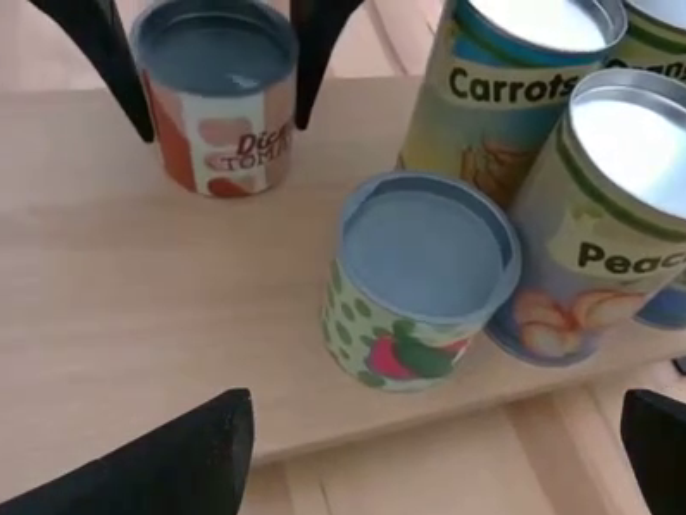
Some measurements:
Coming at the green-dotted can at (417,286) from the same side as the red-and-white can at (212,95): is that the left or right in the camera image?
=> Left
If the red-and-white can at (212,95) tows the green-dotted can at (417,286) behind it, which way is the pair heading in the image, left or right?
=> Left
